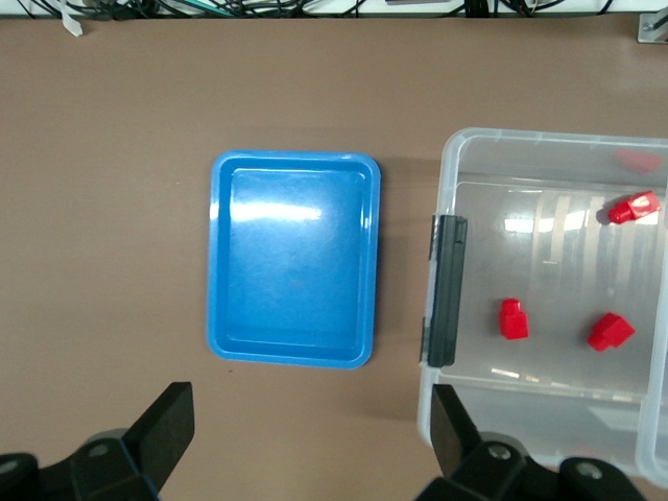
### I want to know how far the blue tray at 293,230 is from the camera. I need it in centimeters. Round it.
65 centimeters

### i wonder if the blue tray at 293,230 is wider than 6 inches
yes

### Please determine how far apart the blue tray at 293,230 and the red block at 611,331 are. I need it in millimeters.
494 millimeters

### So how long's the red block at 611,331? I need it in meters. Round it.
0.06 meters

